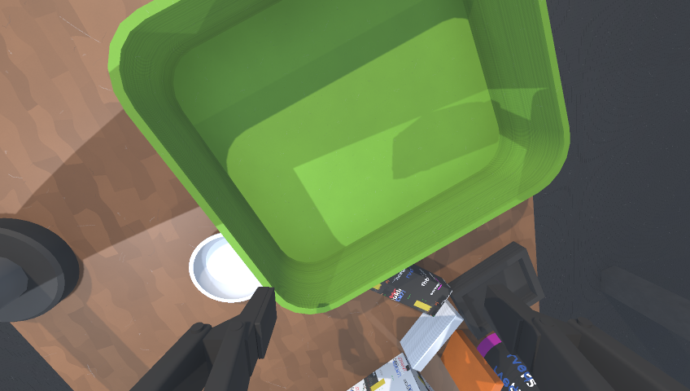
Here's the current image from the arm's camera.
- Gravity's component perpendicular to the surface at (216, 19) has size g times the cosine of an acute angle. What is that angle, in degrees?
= 90
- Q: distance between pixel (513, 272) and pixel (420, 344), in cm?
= 14.6
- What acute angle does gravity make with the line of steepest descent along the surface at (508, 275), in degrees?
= 90
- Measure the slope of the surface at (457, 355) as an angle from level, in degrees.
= 90
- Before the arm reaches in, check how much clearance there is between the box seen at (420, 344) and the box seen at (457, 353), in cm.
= 4.6
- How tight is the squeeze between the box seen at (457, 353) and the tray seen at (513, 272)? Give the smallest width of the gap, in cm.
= 0.9
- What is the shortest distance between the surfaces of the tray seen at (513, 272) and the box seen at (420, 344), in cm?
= 0.6
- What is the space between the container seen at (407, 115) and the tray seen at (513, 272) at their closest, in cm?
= 10.7
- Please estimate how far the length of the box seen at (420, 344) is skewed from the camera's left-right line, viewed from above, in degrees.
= 55
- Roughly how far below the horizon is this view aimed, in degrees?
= 70
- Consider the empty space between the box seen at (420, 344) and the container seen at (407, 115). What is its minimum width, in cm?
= 11.9
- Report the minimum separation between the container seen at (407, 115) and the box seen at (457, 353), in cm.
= 18.5
